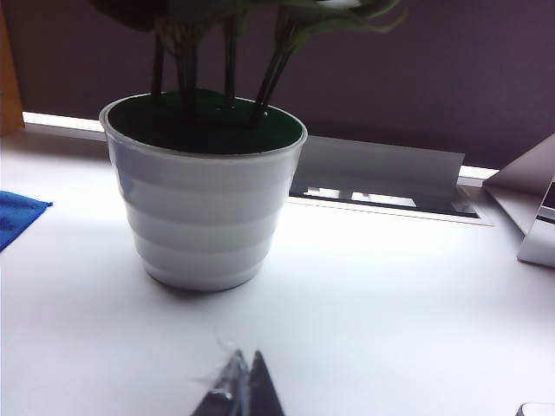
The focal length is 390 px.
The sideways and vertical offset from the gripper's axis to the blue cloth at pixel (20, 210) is 0.271 metres left and 0.123 metres down.
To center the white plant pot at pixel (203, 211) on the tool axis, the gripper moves 0.052 metres left and 0.061 metres down.
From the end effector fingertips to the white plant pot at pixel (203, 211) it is 0.201 metres.
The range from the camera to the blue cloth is 0.415 metres.
